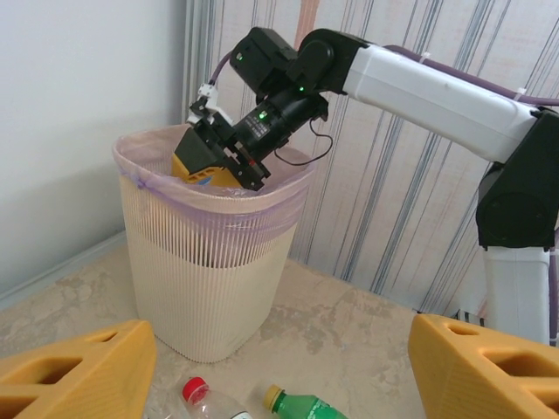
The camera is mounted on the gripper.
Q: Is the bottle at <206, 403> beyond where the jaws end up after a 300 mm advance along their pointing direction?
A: no
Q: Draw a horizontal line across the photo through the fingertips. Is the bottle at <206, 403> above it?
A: no
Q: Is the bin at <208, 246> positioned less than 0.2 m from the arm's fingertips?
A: no
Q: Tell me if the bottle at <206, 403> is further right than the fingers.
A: no
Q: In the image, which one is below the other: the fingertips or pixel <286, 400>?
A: pixel <286, 400>
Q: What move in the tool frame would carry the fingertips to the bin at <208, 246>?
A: 82 mm to the left / 145 mm down / 269 mm forward
